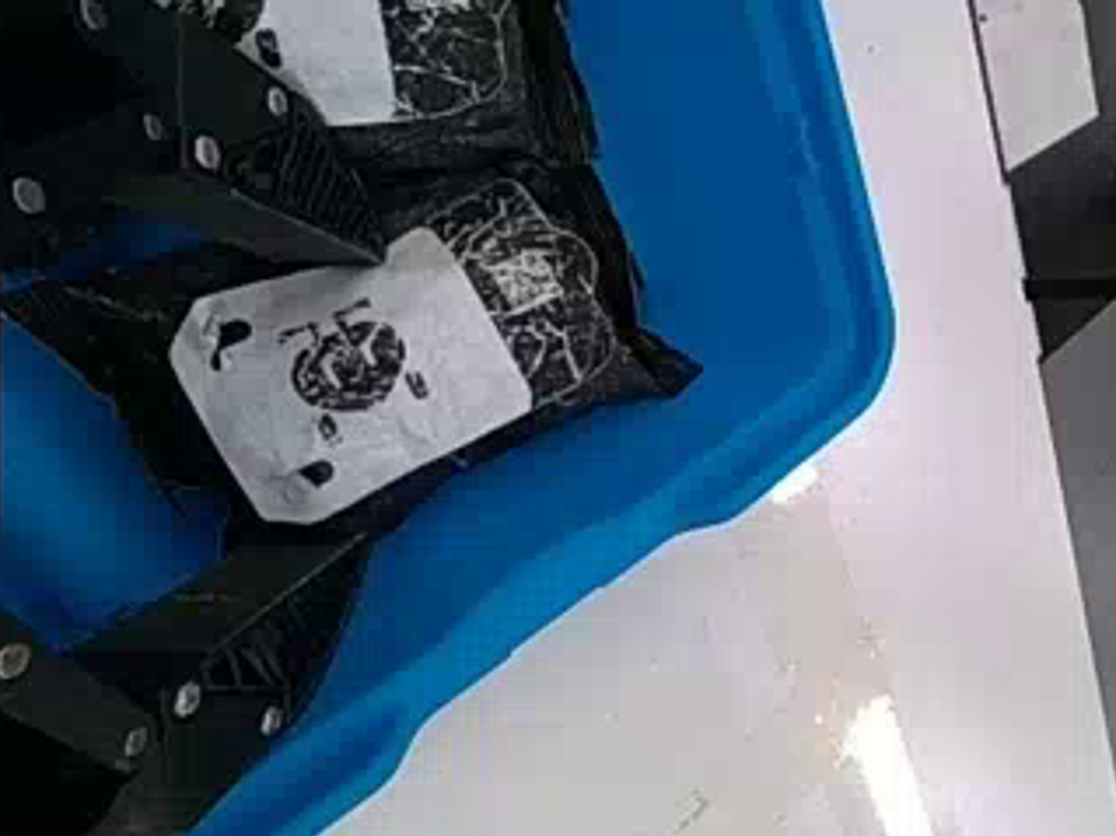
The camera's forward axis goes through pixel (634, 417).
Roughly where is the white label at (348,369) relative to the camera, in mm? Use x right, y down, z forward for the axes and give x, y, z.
-59, -10, 156
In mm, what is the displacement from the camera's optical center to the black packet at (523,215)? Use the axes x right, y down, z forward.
-26, -48, 179
